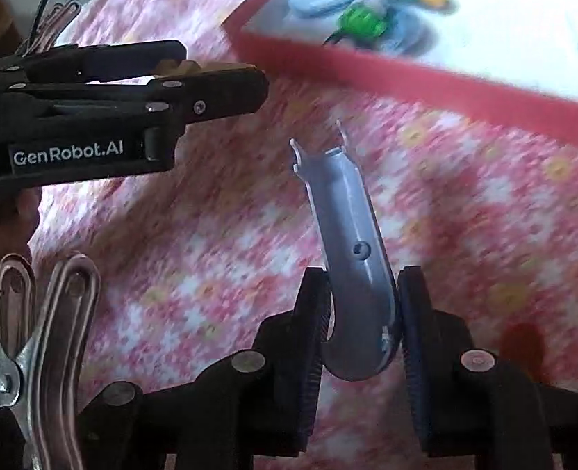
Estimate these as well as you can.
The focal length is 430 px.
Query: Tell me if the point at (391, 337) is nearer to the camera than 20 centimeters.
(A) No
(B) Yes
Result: B
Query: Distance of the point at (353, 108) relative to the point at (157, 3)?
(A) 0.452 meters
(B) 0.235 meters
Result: B
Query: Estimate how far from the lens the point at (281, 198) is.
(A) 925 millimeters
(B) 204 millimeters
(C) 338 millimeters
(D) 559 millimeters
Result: B
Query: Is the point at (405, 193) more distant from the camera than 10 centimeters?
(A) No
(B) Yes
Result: B
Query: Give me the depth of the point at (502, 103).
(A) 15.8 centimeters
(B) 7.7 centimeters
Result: A
